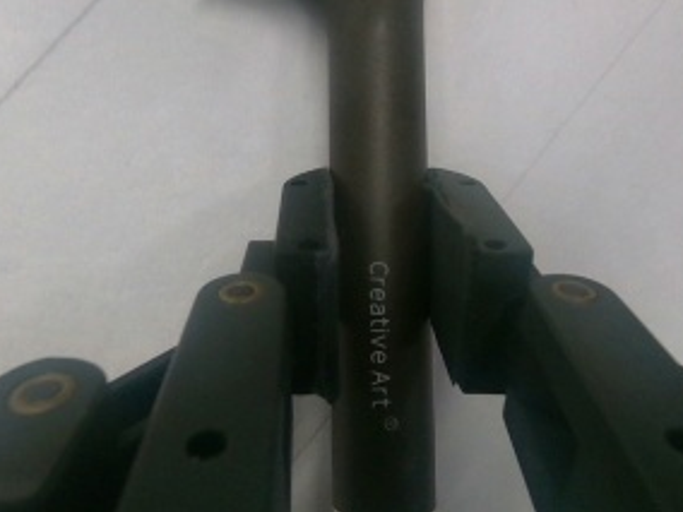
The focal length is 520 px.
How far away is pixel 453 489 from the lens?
11.0cm

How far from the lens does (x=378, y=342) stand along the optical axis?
8.7cm

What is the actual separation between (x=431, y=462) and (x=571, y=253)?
57 mm

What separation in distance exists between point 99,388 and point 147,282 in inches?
1.95

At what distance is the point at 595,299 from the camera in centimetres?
7.0

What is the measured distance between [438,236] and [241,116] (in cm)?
5.1

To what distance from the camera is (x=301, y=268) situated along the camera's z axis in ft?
0.240

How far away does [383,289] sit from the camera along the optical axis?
8.7cm

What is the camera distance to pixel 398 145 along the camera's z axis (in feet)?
0.294

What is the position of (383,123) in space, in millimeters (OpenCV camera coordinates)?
(7, -23, 89)

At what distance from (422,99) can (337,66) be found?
0.016 meters

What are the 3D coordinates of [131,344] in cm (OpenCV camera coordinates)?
(-4.3, 1.8, 10.5)

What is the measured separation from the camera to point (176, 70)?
10.9 cm

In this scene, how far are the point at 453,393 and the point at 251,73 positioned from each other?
0.081m

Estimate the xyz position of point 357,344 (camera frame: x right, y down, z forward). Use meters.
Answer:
(0.003, 0.015, 0.087)

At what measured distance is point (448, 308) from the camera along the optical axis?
81 millimetres

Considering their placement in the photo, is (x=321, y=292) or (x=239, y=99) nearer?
(x=321, y=292)

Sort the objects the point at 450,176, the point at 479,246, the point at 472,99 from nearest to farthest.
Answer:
the point at 479,246
the point at 450,176
the point at 472,99

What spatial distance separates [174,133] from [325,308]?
0.057 m

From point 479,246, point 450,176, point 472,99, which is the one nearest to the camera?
point 479,246

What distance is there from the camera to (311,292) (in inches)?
2.90

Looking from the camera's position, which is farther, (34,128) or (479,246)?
(34,128)

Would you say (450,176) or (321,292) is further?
(450,176)
